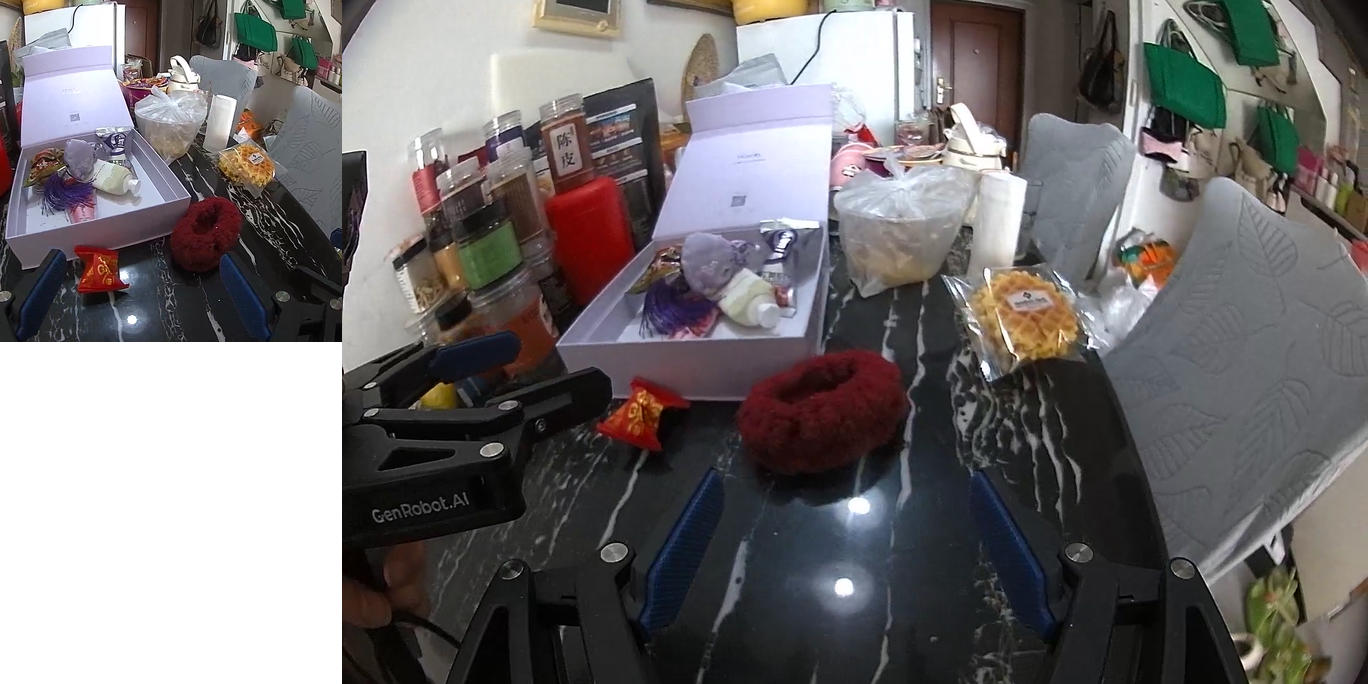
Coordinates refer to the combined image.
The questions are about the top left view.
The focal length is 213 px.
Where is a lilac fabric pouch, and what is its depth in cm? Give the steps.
Location: (82, 159)
Edge pixels: (75, 179), (83, 140)
Span in pixels = √((83 − 75)² + (179 − 140)²) = 40 px
True span ≈ 6.0 cm
Depth = focal length × true span / span in pixels = 213 × 6.0 / 40 = 31.9 cm
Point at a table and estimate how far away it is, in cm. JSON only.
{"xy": [142, 339], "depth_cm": 17.3}
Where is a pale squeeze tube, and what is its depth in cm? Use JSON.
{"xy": [116, 182], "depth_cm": 31.8}
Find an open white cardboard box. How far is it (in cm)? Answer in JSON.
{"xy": [103, 225], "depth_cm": 22.7}
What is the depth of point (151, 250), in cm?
26.0
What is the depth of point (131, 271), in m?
0.23
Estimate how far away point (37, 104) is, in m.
0.39
